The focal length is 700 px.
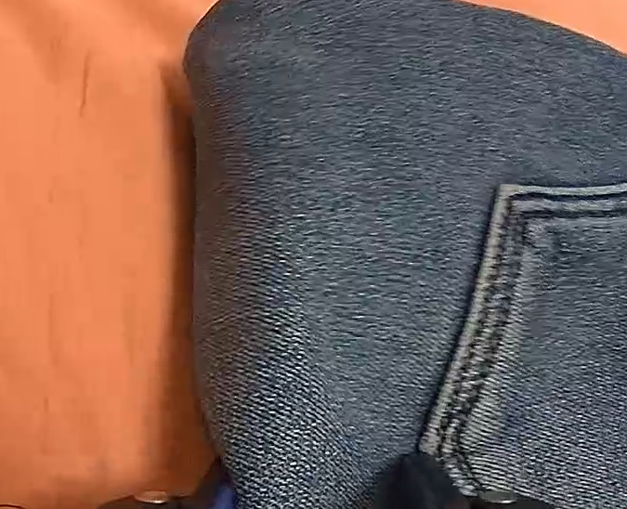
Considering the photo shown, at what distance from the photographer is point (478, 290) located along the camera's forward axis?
0.522 feet

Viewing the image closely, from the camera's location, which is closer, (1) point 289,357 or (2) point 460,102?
(1) point 289,357

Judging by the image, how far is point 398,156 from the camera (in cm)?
16.8

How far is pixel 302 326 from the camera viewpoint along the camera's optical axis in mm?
143

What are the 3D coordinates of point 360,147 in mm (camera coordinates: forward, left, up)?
(167, -11, 26)

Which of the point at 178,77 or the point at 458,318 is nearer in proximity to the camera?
the point at 458,318

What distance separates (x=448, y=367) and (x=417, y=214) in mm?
38

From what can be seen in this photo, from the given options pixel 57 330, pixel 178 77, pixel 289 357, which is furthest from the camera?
pixel 178 77

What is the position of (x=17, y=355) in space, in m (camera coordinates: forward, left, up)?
(0.155, 0.072, -0.023)

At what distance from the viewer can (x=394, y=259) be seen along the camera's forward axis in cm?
15.6

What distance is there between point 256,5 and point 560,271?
0.111m

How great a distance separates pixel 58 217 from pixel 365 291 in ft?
0.282

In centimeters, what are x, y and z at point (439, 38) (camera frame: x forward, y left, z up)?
(18.9, -3.6, 6.3)

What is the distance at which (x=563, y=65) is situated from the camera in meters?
0.197

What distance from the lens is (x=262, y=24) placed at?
0.184m

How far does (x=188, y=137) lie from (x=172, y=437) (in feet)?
0.301

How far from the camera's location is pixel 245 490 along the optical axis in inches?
4.94

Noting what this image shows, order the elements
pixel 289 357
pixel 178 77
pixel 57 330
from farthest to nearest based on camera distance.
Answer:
1. pixel 178 77
2. pixel 57 330
3. pixel 289 357

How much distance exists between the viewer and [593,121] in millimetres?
192

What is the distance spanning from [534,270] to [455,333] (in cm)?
3.0

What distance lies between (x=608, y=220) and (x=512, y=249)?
3.6 cm

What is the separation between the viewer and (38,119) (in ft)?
0.617

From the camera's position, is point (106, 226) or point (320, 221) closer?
point (320, 221)
